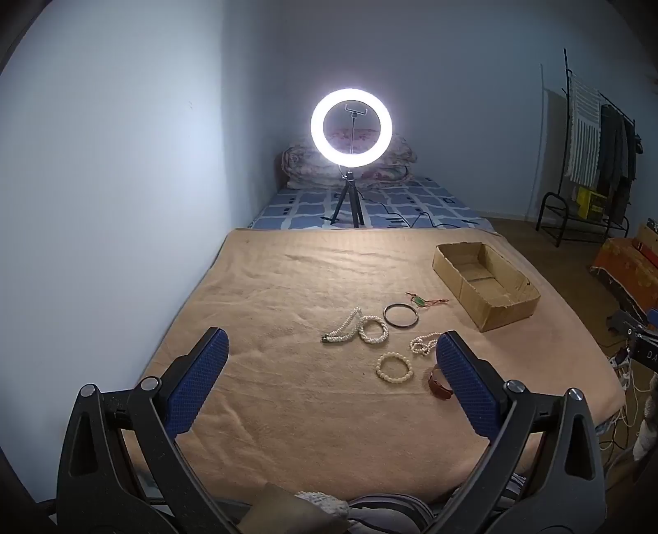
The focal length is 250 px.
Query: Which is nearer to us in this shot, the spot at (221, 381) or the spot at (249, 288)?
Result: The spot at (221, 381)
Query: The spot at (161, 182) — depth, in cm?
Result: About 42.6 cm
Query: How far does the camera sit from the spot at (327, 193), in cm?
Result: About 127.3 cm
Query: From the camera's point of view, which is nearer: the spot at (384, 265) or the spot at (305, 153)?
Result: The spot at (384, 265)
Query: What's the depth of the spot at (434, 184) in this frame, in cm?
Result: About 153.2 cm
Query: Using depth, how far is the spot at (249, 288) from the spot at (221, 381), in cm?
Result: About 25.2 cm
